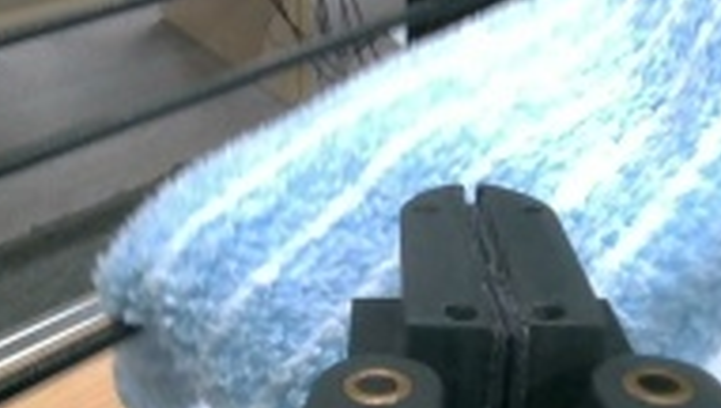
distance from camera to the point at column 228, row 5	1890 millimetres
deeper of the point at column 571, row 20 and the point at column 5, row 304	the point at column 5, row 304
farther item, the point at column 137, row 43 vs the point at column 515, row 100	the point at column 137, row 43
